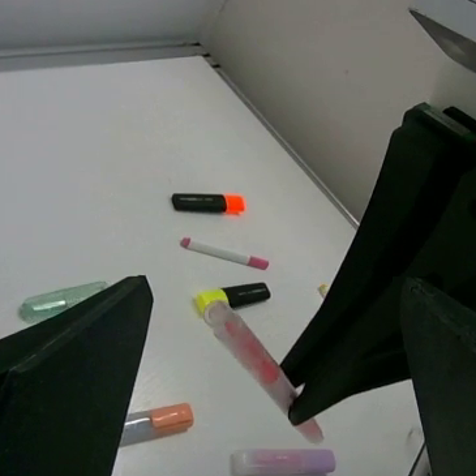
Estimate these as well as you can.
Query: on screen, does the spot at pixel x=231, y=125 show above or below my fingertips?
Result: above
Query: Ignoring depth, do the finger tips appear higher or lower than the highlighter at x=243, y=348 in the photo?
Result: higher
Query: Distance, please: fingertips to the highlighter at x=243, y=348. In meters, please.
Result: roughly 0.031 m
